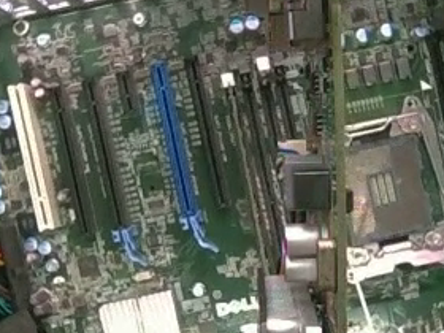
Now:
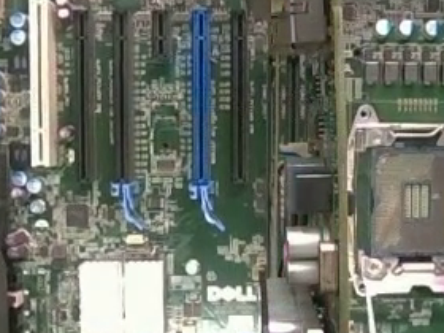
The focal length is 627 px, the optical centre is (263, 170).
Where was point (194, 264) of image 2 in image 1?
[199, 286]
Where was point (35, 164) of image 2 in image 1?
[42, 228]
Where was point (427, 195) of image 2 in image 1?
[391, 182]
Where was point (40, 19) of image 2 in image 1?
[20, 102]
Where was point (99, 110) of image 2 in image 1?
[88, 169]
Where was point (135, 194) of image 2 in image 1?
[134, 236]
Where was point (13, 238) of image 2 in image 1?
[36, 298]
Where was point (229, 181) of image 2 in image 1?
[214, 207]
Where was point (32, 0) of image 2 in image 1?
[10, 88]
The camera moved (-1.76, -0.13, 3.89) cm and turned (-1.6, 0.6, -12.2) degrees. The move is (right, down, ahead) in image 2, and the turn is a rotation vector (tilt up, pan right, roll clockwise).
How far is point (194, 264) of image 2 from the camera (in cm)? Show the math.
Match in image 1: (199, 286)
Lens distortion: small
With the camera's turn undone = (199, 286) rotated by (1.6, -0.6, 12.2) degrees = (172, 251)
Parallax in x = 172 - 194 = -22 px
Pixels from centre = 172 - 263 = -91 px
Depth = (focal length · move right - pixels from centre · move ahead) / parallax = (627 · (-1.76) - (-91) · 3.89) / (-22) = (-1103.52 - (-353.99)) / (-22) = -749.53 / (-22) = 34.1 cm
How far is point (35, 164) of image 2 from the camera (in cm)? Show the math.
Match in image 1: (42, 228)
Lens distortion: small
With the camera's turn undone = (42, 228) rotated by (1.6, -0.6, 12.2) degrees = (29, 162)
Parallax in x = 29 - 35 = -6 px, too small to triangulate
Estimated depth ≈ 31.7 cm
